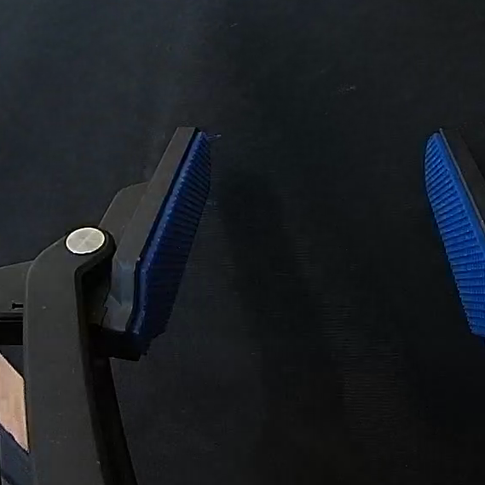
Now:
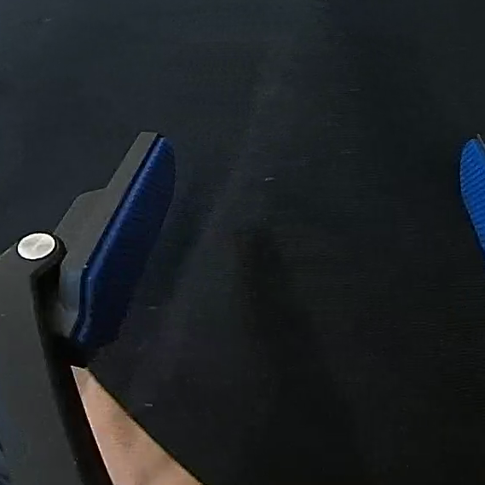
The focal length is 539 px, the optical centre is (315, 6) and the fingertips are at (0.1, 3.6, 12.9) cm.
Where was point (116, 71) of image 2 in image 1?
[54, 106]
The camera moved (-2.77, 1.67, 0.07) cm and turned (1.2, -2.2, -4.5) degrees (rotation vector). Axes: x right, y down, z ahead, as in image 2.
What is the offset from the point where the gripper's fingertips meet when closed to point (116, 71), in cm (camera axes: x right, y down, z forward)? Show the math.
Match in image 1: (54, 106)
Lens distortion: too large to triangulate
Estimated depth ~ 18.9 cm
Right of the camera ~ -7.4 cm
Down from the camera ~ 2.4 cm
From the fingertips = (right, down, depth) - fingertips = (-7.4, 2.4, 18.9) - (0.1, 3.6, 12.9) = (-7.5, -1.2, 6.0) cm
Between the fingers? no
